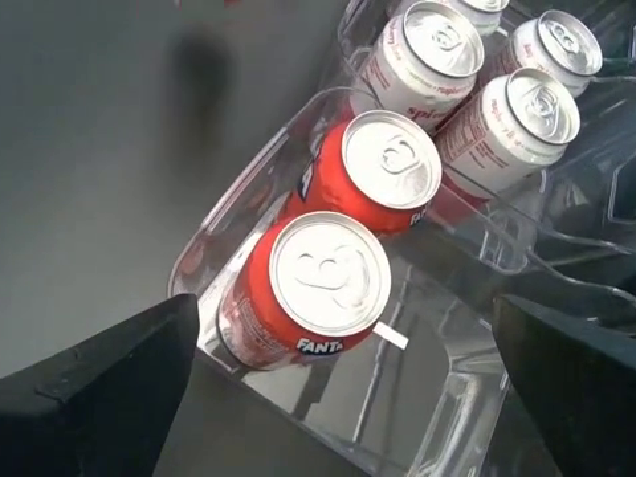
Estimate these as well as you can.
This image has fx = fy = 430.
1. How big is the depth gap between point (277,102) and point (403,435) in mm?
55 mm behind.
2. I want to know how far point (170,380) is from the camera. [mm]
Approximately 91 mm.
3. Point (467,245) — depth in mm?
It's 373 mm away.
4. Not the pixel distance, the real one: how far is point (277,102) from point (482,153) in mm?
approx 173 mm
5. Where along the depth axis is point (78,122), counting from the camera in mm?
About 298 mm from the camera.
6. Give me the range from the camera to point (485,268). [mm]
Point (485,268) sits about 373 mm away.
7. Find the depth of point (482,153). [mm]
The depth is 273 mm.
